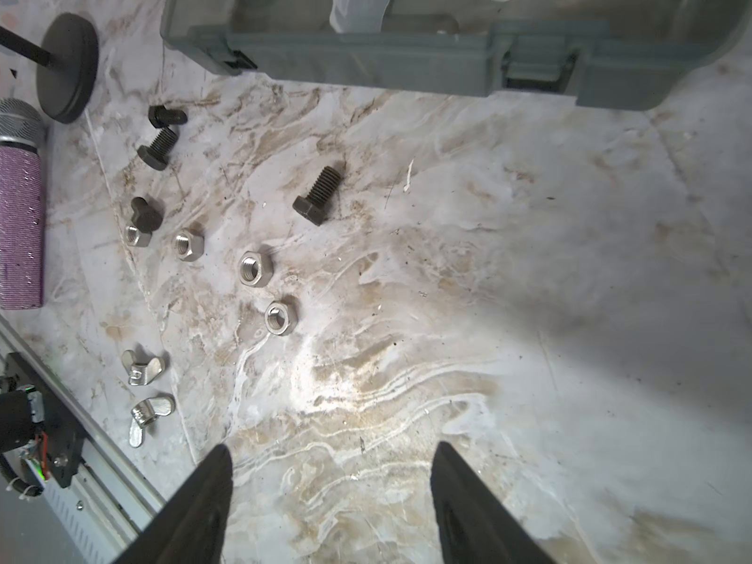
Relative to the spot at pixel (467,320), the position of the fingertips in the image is lower.
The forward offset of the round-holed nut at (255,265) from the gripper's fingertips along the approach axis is 159 millimetres.
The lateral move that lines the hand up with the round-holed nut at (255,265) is 60 millimetres left.
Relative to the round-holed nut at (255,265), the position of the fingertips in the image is lower.
